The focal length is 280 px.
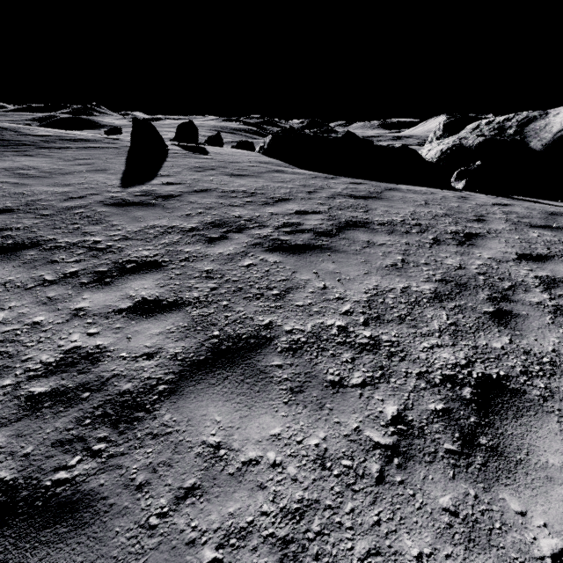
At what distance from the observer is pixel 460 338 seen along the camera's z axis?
2871 millimetres

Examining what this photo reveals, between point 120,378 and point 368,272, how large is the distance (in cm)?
321

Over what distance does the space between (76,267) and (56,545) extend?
3.27 m

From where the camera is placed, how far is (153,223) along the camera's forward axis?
5.34 m

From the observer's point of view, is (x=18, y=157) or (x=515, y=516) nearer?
(x=515, y=516)

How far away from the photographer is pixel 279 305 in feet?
10.6

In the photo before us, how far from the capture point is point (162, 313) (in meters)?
3.04

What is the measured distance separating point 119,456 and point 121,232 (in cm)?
409

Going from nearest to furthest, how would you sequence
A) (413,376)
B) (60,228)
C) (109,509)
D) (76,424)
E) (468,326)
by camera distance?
(109,509), (76,424), (413,376), (468,326), (60,228)

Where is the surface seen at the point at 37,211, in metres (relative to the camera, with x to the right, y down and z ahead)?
(-4.87, -1.39, 5.61)

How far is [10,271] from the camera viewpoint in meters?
3.67

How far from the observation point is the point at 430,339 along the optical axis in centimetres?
284

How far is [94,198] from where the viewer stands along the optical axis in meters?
6.47

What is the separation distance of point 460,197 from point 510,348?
23.4 ft

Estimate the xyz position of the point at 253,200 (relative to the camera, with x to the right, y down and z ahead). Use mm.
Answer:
(-679, -1994, 6898)

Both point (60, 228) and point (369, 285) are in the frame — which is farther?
point (60, 228)

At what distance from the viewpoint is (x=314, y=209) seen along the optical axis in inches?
255

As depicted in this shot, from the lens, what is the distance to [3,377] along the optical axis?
227 cm

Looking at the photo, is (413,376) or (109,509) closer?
(109,509)

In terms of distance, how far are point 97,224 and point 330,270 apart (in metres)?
4.35

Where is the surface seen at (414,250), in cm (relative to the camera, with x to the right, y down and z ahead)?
(224, -52, 473)

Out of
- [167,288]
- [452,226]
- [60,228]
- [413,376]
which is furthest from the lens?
[452,226]

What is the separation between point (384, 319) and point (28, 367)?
335 cm
